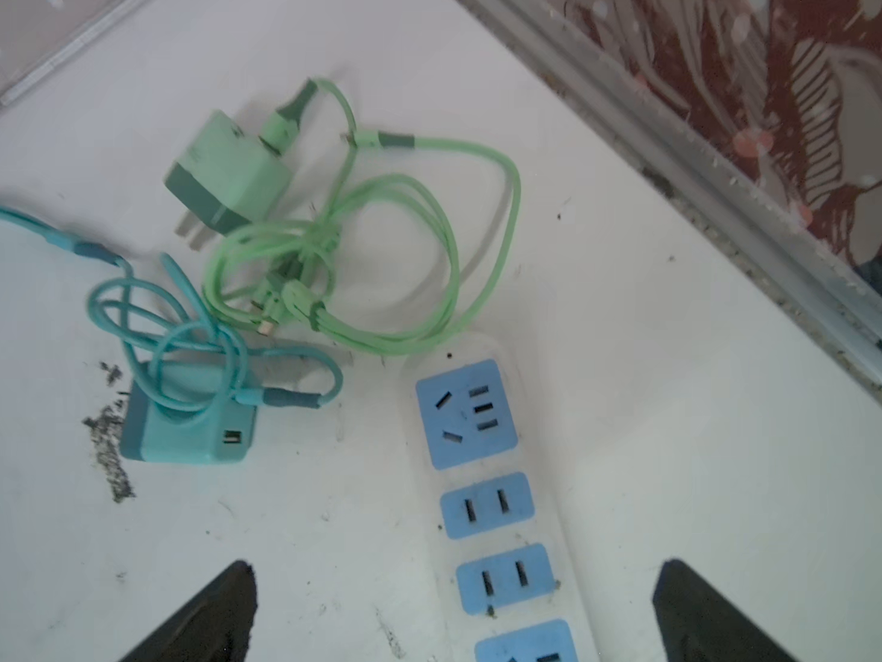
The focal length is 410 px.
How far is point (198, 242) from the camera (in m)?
0.221
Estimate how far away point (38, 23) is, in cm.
27.0
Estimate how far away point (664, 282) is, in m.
0.192
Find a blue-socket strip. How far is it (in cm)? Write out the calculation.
Pixel: (483, 494)
Edge pixels: (443, 518), (531, 493)
Apparent size = √((531 − 443)² + (518 − 493)²) = 91 px
Actual size ≈ 3.5 cm
Depth = focal length × actual size ÷ apparent size = 410 × 3.5 ÷ 91 = 15.8 cm
